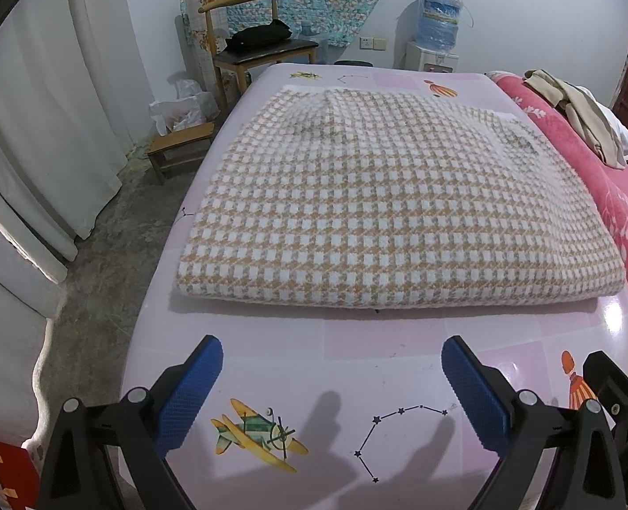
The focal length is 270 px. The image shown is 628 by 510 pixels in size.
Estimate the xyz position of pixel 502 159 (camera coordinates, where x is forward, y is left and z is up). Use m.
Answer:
(0.210, -0.184, 0.097)

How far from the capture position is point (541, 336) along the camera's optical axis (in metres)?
0.168

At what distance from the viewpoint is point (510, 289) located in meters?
0.166

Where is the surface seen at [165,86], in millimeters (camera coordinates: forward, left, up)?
(1134, 840, 945)

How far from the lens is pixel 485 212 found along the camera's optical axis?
180mm

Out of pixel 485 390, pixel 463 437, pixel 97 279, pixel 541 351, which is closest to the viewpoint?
pixel 485 390

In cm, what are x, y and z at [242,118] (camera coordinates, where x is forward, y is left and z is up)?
(38.2, 11.4, 21.6)

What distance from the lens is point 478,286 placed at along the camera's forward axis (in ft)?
0.553

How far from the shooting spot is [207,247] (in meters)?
0.191

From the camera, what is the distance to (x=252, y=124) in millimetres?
271

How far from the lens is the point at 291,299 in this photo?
0.186 m

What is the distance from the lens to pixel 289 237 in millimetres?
195

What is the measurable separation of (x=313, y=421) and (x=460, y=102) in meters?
0.568

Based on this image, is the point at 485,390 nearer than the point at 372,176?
Yes

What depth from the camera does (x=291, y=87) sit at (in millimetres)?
319

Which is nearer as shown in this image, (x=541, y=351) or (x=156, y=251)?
(x=541, y=351)

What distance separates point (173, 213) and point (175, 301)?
33.22 inches

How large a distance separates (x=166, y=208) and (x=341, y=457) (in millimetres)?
1046

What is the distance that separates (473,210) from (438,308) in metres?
0.083

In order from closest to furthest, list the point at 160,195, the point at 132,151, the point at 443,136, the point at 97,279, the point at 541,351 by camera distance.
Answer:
1. the point at 541,351
2. the point at 443,136
3. the point at 97,279
4. the point at 160,195
5. the point at 132,151

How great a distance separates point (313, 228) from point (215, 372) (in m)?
0.124

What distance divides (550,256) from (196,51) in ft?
6.113

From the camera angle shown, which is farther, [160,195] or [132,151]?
[132,151]
